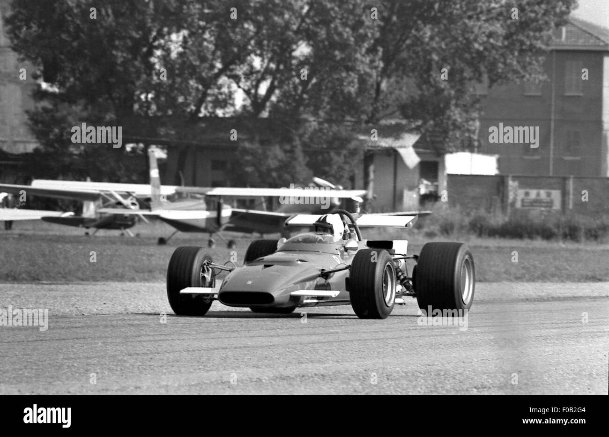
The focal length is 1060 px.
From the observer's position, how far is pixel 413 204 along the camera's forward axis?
4162 centimetres

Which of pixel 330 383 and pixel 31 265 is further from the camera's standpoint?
pixel 31 265

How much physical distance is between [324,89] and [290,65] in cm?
168

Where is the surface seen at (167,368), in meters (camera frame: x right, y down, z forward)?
(-1.09, 1.20, 8.42)

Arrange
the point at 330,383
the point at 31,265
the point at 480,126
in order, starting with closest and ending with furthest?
the point at 330,383 < the point at 31,265 < the point at 480,126

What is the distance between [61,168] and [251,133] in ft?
25.5

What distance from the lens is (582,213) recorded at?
39.0m

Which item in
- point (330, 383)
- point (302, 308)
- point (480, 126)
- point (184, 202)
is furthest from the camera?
point (480, 126)

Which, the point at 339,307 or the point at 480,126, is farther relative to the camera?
the point at 480,126

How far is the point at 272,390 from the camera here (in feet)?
24.6

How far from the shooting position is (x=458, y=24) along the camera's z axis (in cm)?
4469

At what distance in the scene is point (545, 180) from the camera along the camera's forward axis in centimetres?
4109

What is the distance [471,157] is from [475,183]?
2.54m

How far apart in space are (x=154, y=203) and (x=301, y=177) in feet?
26.1

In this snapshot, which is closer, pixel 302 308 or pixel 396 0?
pixel 302 308

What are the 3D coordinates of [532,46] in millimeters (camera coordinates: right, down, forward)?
(9873, -7468, 45875)

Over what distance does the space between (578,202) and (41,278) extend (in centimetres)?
2498

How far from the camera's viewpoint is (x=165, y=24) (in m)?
41.7

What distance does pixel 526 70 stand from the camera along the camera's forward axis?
4534cm

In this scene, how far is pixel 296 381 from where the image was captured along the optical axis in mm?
7875

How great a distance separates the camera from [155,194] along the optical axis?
1399 inches

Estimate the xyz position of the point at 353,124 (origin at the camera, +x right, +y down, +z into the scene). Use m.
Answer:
(1.98, -3.81, 42.81)

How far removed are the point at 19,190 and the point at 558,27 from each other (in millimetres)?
24610
